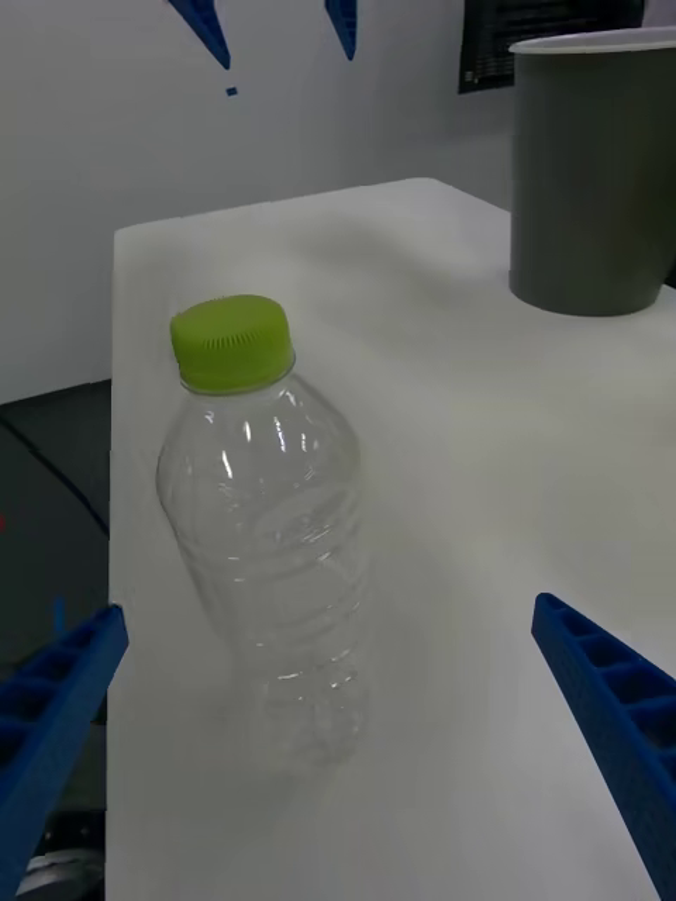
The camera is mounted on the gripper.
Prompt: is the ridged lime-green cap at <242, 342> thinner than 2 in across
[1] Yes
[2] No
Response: [1]

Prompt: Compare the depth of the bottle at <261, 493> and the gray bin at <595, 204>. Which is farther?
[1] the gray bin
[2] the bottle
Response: [1]

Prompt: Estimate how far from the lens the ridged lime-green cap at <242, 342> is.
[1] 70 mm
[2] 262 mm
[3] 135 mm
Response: [3]

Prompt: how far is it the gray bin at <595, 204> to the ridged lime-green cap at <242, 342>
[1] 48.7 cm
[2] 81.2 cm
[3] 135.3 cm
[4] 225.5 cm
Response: [1]

